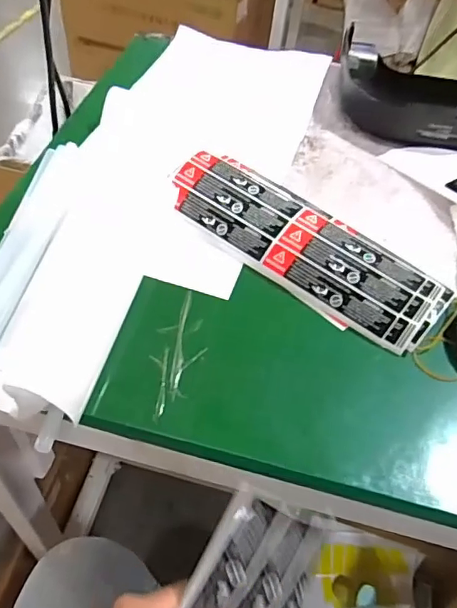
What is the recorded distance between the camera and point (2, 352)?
1.130 feet

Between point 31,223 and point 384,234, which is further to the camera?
point 384,234

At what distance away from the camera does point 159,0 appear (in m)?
1.894

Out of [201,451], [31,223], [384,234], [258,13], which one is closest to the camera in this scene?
[201,451]

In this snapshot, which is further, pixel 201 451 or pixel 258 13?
pixel 258 13

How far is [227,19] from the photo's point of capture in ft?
5.985

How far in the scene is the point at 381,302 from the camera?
42.6 centimetres

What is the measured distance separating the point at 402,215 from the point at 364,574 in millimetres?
779

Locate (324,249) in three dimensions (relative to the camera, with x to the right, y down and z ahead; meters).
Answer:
(0.081, -0.043, 0.451)

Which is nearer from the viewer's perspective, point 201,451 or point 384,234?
point 201,451

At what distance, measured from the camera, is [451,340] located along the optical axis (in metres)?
0.432

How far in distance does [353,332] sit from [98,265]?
0.712 ft

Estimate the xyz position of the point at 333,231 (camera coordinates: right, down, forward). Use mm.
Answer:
(90, -60, 462)

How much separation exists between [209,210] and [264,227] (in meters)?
0.056

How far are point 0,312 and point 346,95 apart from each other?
1.582 ft

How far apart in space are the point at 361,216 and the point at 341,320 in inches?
5.09

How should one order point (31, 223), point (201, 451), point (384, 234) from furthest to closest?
point (384, 234) > point (31, 223) > point (201, 451)

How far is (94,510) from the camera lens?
98.7 cm

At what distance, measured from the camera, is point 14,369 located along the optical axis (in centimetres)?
32.9

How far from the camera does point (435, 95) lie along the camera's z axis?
2.494ft

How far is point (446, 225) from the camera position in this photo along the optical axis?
51.7 centimetres

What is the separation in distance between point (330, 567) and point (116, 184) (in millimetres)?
858

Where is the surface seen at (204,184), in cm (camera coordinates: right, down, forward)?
(-2.5, -10.8, 49.1)
